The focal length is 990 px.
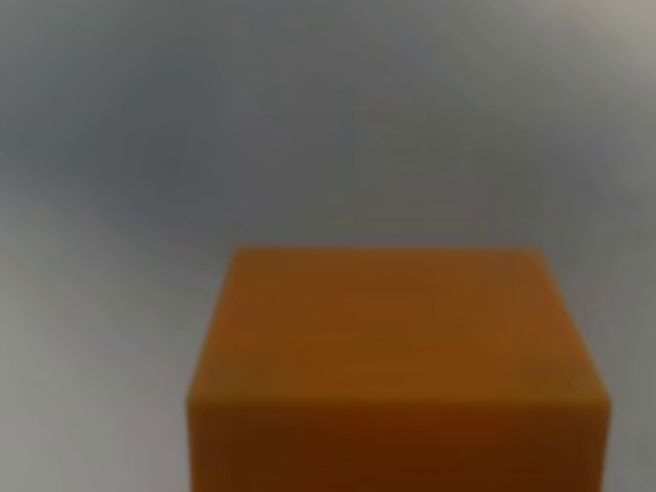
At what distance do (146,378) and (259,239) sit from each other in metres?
0.041

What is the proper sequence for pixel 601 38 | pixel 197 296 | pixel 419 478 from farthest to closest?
pixel 197 296
pixel 601 38
pixel 419 478

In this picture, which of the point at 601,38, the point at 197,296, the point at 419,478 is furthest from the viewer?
the point at 197,296

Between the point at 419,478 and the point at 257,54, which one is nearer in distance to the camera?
the point at 419,478

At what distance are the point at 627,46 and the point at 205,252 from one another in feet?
0.283

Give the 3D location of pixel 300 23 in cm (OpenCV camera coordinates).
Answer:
(-0.5, -3.9, 17.5)

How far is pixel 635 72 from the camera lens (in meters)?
0.171

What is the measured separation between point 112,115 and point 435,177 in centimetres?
6.1

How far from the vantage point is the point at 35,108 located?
18.7 centimetres

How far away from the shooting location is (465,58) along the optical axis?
17.4 cm

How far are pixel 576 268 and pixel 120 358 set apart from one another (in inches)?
3.70

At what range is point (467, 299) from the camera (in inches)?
4.78

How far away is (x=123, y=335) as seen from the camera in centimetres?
20.4

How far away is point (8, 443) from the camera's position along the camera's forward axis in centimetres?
21.8

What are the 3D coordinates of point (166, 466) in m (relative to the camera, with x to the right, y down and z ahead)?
(-0.035, 0.048, 0.215)

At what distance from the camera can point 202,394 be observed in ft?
0.308

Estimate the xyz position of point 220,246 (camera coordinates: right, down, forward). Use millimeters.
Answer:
(-21, 0, 194)

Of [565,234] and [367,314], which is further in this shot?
[565,234]

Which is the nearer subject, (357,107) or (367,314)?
(367,314)

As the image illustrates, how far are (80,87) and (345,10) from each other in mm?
51

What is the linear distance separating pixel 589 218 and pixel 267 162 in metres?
0.061

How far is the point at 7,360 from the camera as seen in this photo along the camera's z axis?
8.25 inches

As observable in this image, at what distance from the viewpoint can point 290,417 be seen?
9.5 cm
